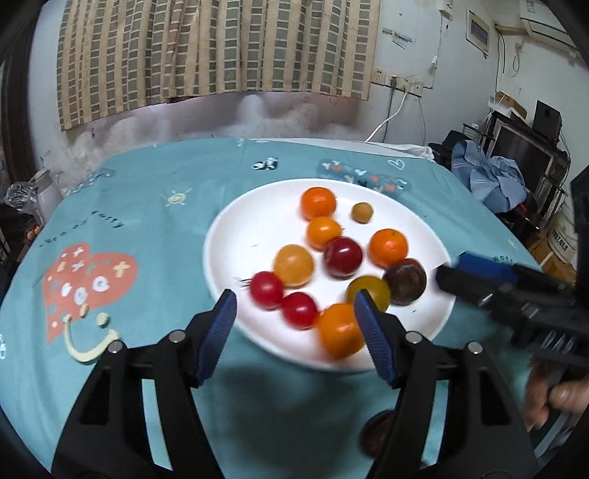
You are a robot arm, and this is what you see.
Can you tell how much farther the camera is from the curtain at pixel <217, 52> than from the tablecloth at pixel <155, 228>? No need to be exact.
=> Around 339 mm.
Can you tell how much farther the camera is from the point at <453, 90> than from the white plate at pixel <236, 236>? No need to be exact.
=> Around 657 mm.
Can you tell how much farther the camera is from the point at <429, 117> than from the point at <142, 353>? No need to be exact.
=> Around 949 mm.
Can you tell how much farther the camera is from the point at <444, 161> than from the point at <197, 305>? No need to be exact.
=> Around 773 mm.
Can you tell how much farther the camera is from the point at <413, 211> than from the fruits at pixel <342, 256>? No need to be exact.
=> Around 95 mm.
